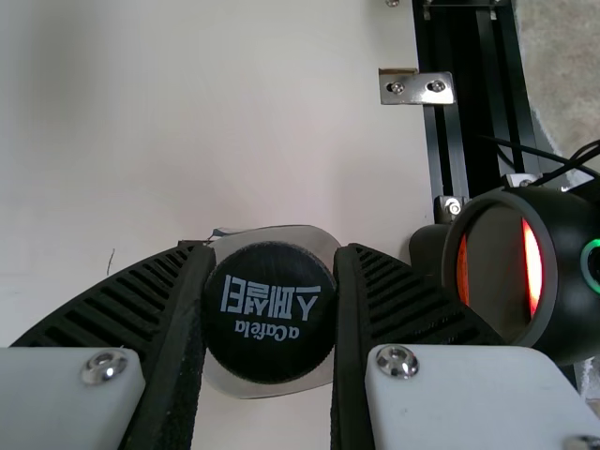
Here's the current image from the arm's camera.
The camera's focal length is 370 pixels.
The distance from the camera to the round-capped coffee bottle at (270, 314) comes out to 4.0 inches.
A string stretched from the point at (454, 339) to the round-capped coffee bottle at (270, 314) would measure 1.9 inches.
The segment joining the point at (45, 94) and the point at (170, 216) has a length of 6.8 inches.
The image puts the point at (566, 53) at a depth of 42.1 inches.
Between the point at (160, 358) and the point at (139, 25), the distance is 14.8 inches.
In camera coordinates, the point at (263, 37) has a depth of 13.9 inches.
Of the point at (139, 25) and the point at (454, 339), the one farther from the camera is the point at (139, 25).
